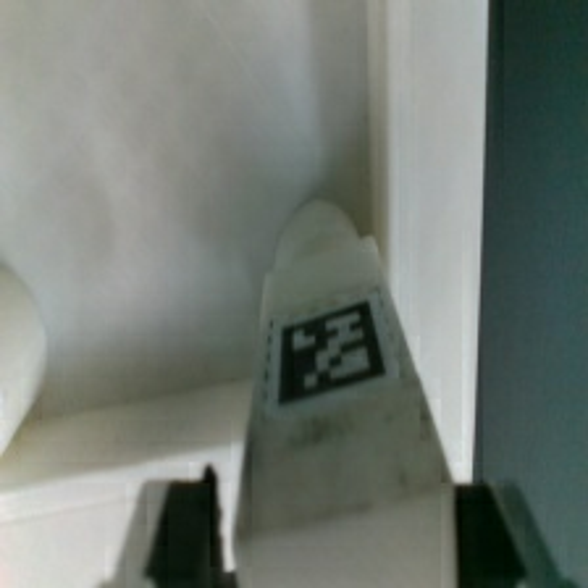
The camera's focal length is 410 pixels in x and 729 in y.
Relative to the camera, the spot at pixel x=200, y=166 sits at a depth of 5.5 inches.
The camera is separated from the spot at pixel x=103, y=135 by 5.3 inches.
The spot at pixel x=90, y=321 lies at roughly 5.8 inches from the camera.
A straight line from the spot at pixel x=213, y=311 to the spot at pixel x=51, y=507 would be 2.4 inches long.
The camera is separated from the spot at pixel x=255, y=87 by 5.3 inches.
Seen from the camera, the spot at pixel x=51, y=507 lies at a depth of 5.2 inches.
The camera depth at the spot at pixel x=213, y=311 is 5.9 inches.
